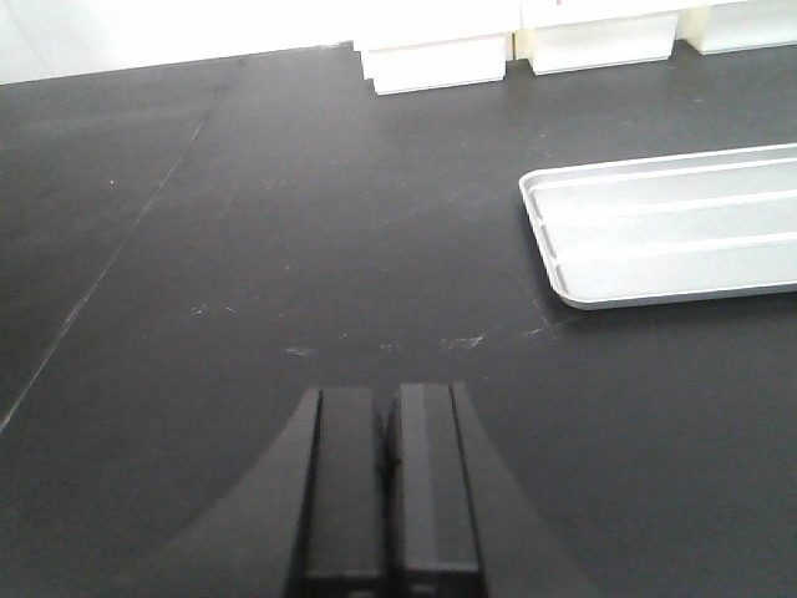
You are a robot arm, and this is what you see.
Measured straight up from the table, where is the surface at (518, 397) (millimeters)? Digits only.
0
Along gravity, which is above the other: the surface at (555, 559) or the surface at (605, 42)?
surface at (555, 559)
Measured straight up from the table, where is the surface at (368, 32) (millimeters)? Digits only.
65
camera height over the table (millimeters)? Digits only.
224
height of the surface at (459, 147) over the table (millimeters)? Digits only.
0
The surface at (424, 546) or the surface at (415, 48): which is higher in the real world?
surface at (424, 546)
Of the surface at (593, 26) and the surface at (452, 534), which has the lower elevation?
surface at (593, 26)
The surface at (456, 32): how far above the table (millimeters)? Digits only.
56
